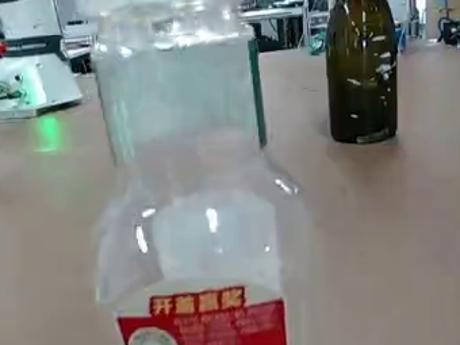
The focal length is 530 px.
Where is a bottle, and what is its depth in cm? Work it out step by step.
Location: (360, 42)
Endpoints: (330, 14), (389, 12)
Apparent size = sqrt((389 - 330)**2 + (14 - 12)**2) = 59 px
True size ~ 7.0 cm
Distance = focal length * true size / apparent size = 530 * 7.0 / 59 = 62.9 cm
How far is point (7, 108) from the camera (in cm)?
105.8
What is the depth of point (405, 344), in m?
0.285
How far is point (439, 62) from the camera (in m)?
1.194
